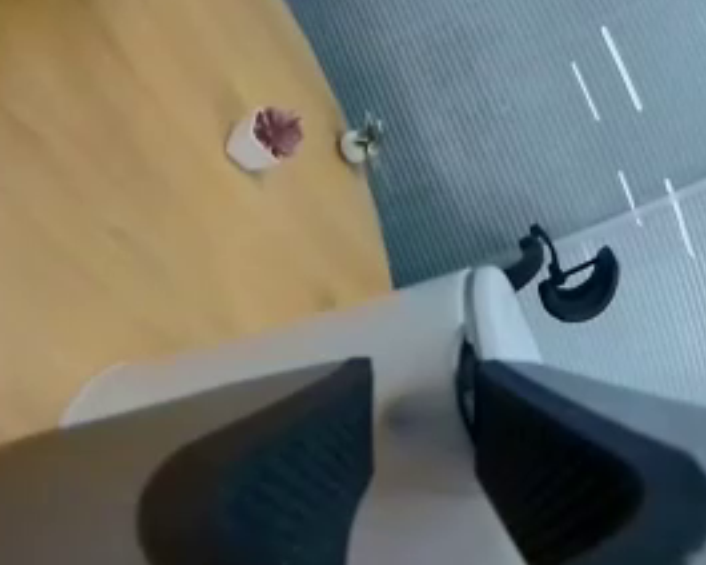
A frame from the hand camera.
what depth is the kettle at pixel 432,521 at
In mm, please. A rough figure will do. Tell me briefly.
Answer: That's 133 mm.
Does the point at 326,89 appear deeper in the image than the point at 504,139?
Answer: no
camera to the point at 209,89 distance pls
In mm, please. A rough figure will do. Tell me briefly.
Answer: The camera is 420 mm from the point at 209,89.
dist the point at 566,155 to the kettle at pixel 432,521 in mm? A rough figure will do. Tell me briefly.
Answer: Best guess: 1079 mm.
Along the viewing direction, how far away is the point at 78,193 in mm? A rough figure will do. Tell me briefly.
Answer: Its depth is about 265 mm.
